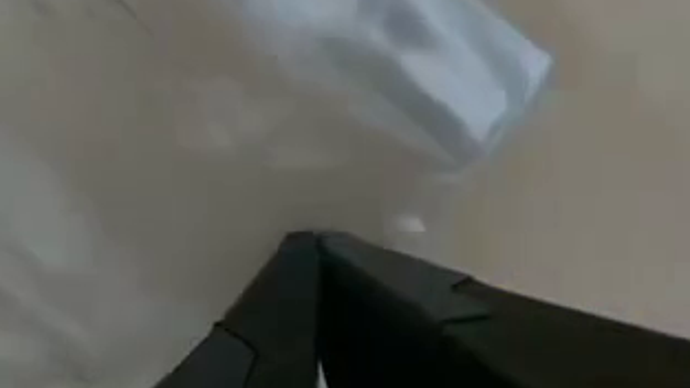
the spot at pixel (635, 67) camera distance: 11.3 cm.
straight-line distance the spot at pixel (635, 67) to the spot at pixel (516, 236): 3.1 cm.
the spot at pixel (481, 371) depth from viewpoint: 5.7 cm.
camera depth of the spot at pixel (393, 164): 10.6 cm.
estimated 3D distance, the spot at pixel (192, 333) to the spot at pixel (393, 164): 3.8 cm.
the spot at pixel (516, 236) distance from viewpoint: 11.4 cm.
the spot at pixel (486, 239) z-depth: 11.3 cm.
